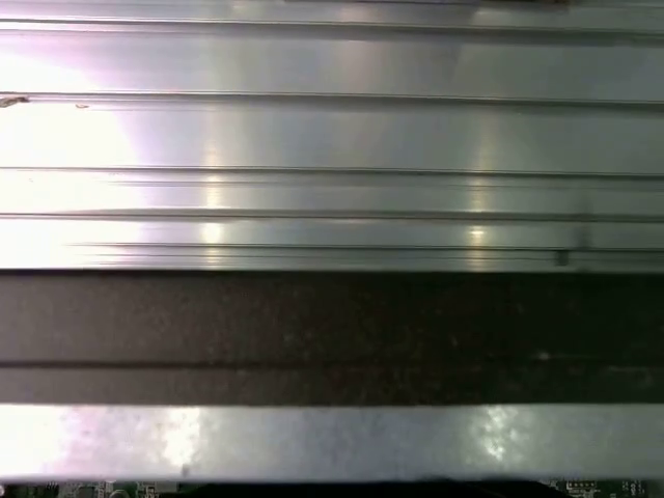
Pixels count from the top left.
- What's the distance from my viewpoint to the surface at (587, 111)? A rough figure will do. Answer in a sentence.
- The surface at (587, 111) has a depth from the camera of 22cm.
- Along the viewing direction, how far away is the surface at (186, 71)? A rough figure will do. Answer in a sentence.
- The estimated depth of the surface at (186, 71) from the camera is 22cm.
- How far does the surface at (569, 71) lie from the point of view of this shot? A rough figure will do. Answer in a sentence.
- The surface at (569, 71) appears at a camera distance of 22cm.
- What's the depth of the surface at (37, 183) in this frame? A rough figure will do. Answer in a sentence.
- The range from the camera to the surface at (37, 183) is 22cm.
